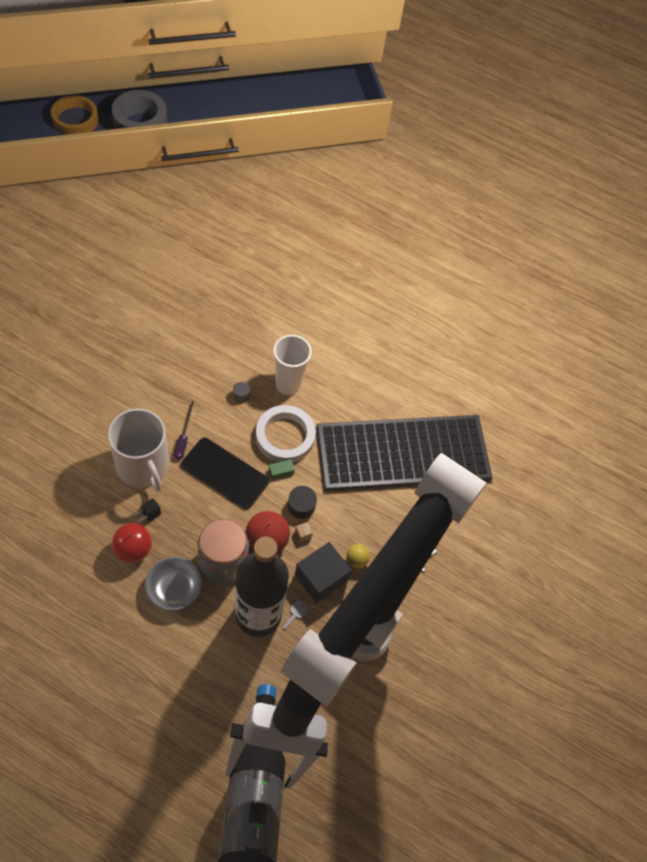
> how far apart the key at 296,612 and the phone at 225,472
A) 0.5 m B) 0.3 m
B
> how far apart the cylinder at 241,392 and pixel 18,598
[meters] Roughly is fine.
0.5 m
> how far apart pixel 267,789 and the bowl at 173,582
A) 0.2 m B) 0.4 m
B
> how far apart pixel 272,412 and pixel 515,304
A) 0.4 m B) 0.8 m C) 0.3 m D) 0.6 m
D
> how far apart pixel 290,756 and pixel 312,496
A) 0.4 m B) 0.2 m
A
